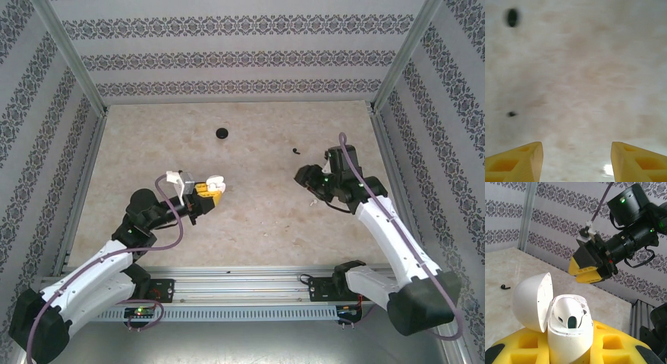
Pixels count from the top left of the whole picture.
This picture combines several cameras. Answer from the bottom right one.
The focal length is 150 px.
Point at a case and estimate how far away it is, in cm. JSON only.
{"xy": [570, 337], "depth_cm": 5.9}
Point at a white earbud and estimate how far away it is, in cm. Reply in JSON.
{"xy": [565, 312], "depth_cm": 6.8}
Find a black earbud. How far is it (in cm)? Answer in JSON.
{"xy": [504, 287], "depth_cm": 51.5}
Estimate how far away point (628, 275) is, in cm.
72.1
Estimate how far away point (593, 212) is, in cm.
70.8
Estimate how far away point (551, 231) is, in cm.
83.2
